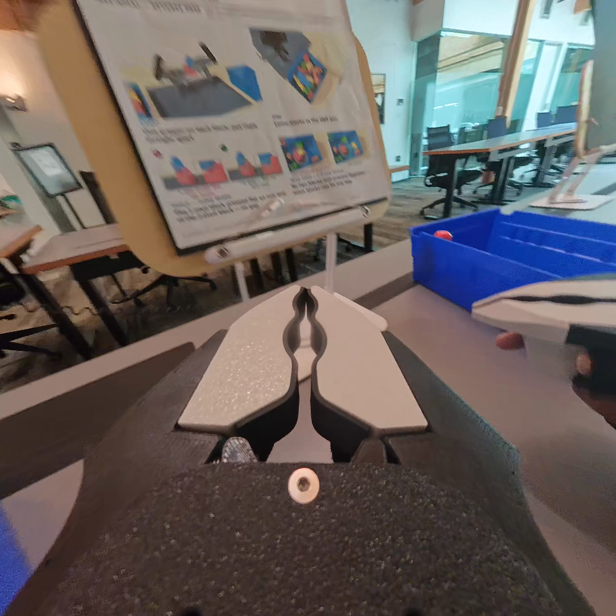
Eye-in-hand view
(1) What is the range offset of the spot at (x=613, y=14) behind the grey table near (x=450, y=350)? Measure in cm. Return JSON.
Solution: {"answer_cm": 33.8}
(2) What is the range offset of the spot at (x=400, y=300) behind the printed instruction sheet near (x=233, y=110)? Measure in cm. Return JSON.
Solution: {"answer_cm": 18.9}
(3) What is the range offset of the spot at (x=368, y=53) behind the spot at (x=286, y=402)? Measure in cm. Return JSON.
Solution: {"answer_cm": 451.0}
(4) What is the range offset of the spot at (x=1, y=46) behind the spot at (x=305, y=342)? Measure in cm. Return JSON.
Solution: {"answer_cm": 362.1}
